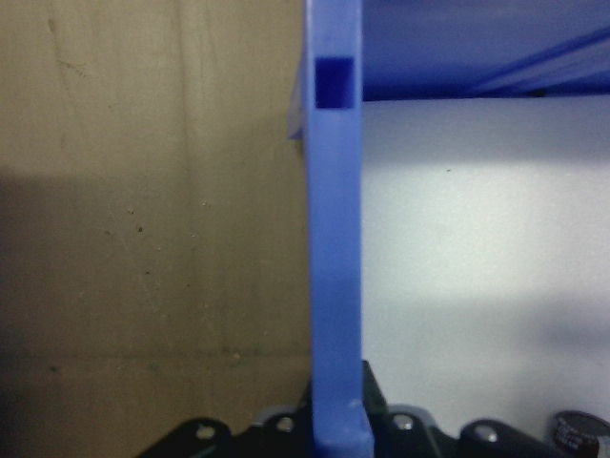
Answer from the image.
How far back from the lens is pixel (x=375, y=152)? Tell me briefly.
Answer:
The camera is separated from pixel (x=375, y=152) by 21.4 cm.
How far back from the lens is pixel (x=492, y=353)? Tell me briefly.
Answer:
The camera is separated from pixel (x=492, y=353) by 22.7 cm.
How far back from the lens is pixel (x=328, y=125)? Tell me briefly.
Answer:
The camera is separated from pixel (x=328, y=125) by 9.2 cm.
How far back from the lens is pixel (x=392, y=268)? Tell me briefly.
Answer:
The camera is separated from pixel (x=392, y=268) by 21.9 cm.
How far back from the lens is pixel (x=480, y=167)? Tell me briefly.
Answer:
The camera is separated from pixel (x=480, y=167) by 21.2 cm.
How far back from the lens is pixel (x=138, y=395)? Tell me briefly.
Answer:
The camera is separated from pixel (x=138, y=395) by 26.0 cm.
